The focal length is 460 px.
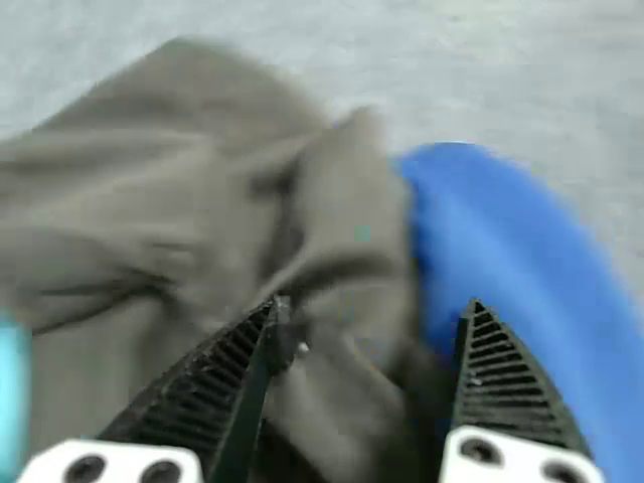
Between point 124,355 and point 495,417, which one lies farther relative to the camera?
point 124,355

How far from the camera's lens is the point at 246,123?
174mm

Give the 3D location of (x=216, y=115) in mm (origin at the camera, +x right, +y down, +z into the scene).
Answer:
(-35, -45, 172)

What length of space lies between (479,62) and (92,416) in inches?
9.17

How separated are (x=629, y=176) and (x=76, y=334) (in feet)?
0.863

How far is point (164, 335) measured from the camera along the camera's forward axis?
154mm

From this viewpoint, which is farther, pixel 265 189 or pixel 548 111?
pixel 548 111

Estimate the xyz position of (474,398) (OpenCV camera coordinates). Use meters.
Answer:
(0.032, 0.031, 0.088)

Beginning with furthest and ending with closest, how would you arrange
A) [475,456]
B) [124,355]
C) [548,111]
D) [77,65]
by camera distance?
[548,111], [77,65], [124,355], [475,456]

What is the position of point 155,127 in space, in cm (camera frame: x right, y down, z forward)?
(-5.6, -3.9, 16.7)

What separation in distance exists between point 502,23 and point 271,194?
0.173 meters

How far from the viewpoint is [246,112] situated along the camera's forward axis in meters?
0.175

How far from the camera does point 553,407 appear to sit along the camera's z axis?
0.277 ft

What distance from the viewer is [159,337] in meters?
0.154

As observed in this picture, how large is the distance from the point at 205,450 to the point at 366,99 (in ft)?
0.591

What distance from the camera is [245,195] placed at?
0.164m

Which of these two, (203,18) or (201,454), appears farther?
(203,18)

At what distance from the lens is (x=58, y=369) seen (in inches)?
5.95

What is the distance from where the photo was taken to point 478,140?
22.7 centimetres

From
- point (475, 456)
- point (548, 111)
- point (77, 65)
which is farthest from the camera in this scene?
point (548, 111)

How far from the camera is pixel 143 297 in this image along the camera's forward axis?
0.156 metres

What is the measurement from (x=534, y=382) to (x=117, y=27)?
21.2cm

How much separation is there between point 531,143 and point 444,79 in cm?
5.5
